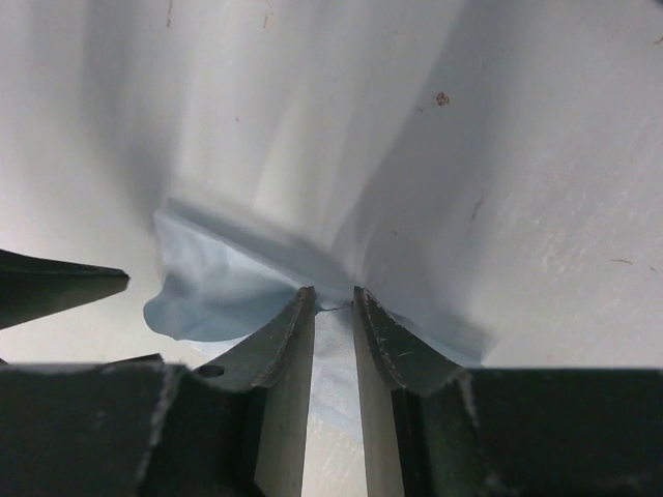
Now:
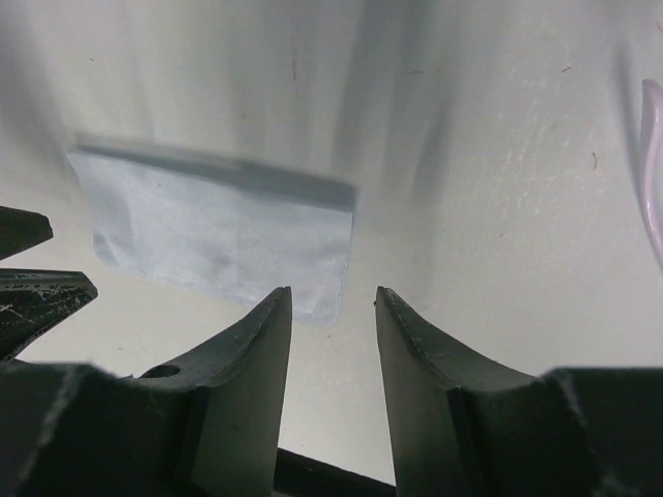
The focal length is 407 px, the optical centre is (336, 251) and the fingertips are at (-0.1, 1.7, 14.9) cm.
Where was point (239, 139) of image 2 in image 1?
[377, 254]
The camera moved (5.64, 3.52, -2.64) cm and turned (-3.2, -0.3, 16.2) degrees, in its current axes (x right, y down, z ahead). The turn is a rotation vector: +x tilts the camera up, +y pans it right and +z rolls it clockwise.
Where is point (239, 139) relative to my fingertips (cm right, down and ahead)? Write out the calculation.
In image 1: (377, 254)
Lens distortion: small
With the camera's turn undone = (377, 254) rotated by (3.2, 0.3, -16.2) degrees = (375, 220)
Disparity in x = 375 - 239 = 136 px
Pixels from centre = 375 - 336 = 39 px
Depth = (focal length × move right - pixels from centre × move ahead) / disparity = (407 × 5.64 - 39 × (-2.64)) / 136 = (2295.48 - (-102.96)) / 136 = 2398.44 / 136 = 17.6 cm
Right of the camera = (x - centre x) × depth / focal length = (239 - 336) × 17.6 / 407 = -4.2 cm
Down from the camera = (y - centre y) × depth / focal length = (139 - 251) × 17.6 / 407 = -4.8 cm
Offset = (right, down, depth) - fingertips = (-4.2, -4.8, 17.6) - (-0.1, 1.7, 14.9) = (-4.1, -6.5, 2.7) cm
Would closing now pinch that exact spot? no
